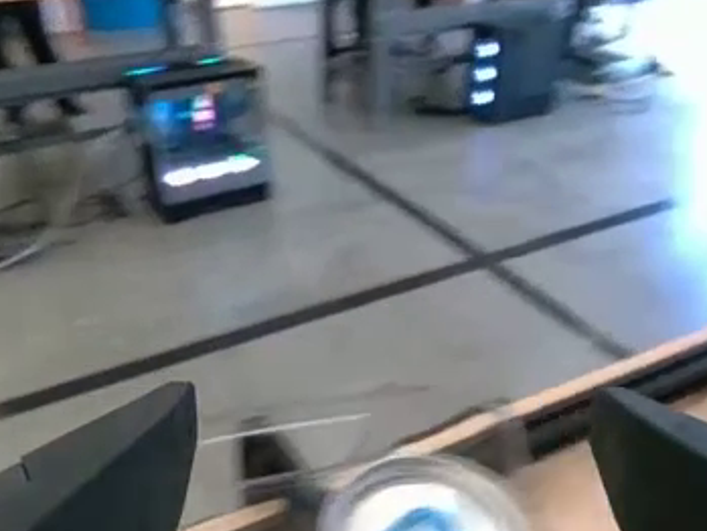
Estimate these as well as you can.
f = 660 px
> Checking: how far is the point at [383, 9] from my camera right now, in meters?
About 3.085 m
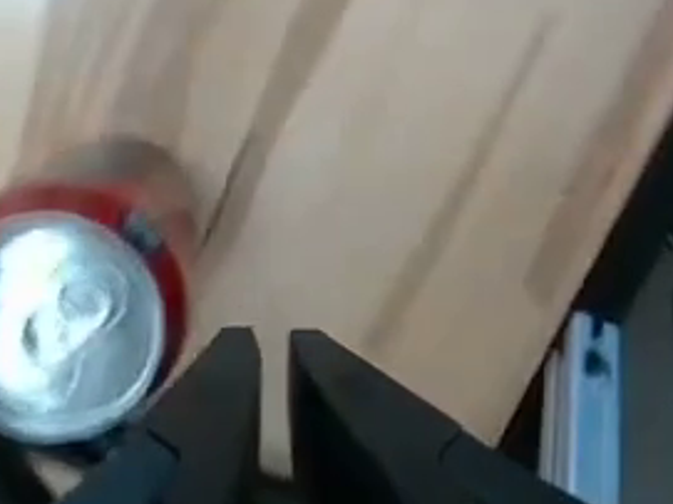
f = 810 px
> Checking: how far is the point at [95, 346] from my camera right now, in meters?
About 0.198 m
